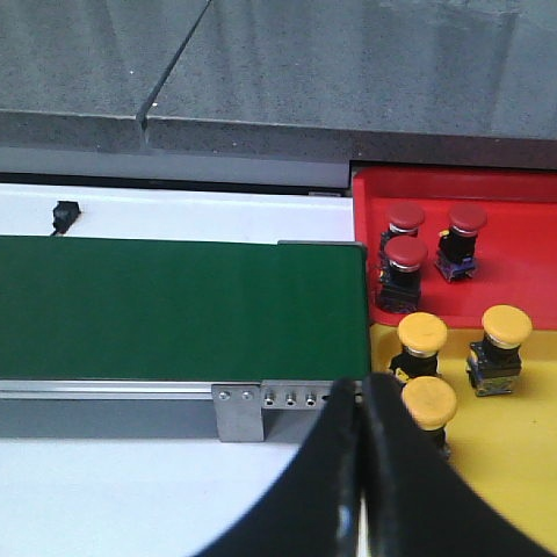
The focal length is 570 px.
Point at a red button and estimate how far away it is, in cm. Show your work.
Location: (404, 250)
Edges: (384, 247), (426, 255)
Apparent size = √((426 − 384)² + (255 − 247)²) = 43 px
True size ≈ 3.7 cm
Depth = focal length × true size ÷ apparent size = 570 × 3.7 ÷ 43 = 49.0 cm
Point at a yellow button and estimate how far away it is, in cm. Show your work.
Location: (429, 399)
Edges: (417, 377), (445, 423)
Apparent size = √((445 − 417)² + (423 − 377)²) = 54 px
True size ≈ 3.6 cm
Depth = focal length × true size ÷ apparent size = 570 × 3.6 ÷ 54 = 38.0 cm
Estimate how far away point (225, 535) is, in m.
0.07
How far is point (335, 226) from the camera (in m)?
0.64
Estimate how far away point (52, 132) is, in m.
0.61
